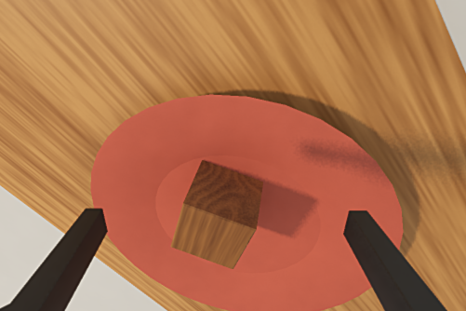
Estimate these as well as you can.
* **the cube distance (gripper tips):** 66mm
* **tool tip to the plate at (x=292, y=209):** 124mm
* **the spot at (x=318, y=309) lateral side relative to the gripper:** Right
